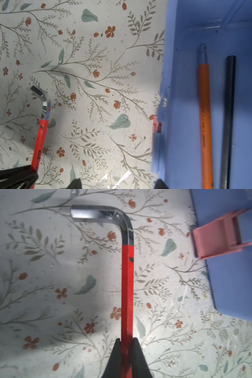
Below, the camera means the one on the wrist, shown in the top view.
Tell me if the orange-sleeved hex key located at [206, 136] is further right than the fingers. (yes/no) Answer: yes
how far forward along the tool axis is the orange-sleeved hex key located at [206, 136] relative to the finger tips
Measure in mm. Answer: 67 millimeters
